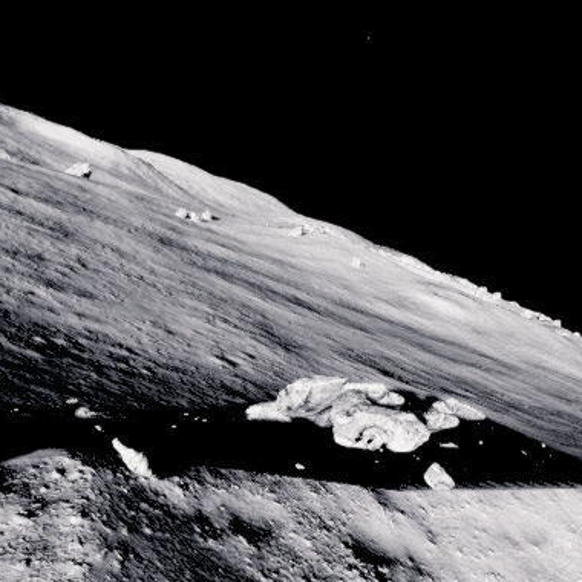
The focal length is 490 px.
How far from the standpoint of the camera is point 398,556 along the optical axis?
4823 millimetres

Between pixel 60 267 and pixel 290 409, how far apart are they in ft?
107

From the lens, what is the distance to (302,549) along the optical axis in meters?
4.41

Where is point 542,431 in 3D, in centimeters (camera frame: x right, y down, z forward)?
(1945, 1086, 3502)

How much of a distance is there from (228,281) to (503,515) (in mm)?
53728

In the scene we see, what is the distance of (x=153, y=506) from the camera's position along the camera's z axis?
166 inches

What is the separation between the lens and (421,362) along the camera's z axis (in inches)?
1973

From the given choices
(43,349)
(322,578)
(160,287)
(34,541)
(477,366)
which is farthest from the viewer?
(477,366)

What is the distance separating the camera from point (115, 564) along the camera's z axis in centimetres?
337

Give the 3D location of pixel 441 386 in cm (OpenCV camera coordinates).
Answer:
(1331, 854, 4116)

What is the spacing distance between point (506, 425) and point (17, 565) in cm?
3561

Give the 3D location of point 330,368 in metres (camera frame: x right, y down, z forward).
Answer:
(2.88, 5.67, 34.26)

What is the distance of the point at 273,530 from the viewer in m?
4.48

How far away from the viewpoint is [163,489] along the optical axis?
14.6 ft

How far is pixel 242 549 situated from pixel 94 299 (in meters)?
29.9

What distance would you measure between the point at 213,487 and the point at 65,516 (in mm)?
1410

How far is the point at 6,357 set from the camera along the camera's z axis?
59.9 feet

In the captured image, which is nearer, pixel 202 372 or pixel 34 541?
pixel 34 541

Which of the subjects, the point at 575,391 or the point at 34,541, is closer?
the point at 34,541

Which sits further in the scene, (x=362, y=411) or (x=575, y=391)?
(x=575, y=391)

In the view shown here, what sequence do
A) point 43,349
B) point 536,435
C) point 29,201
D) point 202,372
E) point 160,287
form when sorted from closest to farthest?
1. point 43,349
2. point 202,372
3. point 536,435
4. point 160,287
5. point 29,201

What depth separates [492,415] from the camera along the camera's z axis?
116 ft

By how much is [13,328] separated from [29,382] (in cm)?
739
